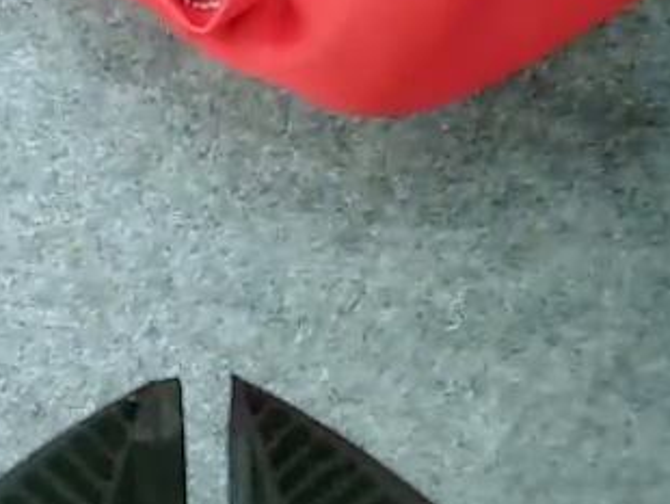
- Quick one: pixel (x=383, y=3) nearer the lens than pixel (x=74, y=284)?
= Yes.
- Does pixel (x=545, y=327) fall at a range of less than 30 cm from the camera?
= Yes.
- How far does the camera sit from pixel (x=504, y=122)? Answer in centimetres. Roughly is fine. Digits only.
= 21
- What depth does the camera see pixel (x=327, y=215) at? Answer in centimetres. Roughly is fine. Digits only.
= 22
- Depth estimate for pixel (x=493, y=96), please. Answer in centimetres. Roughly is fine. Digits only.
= 21
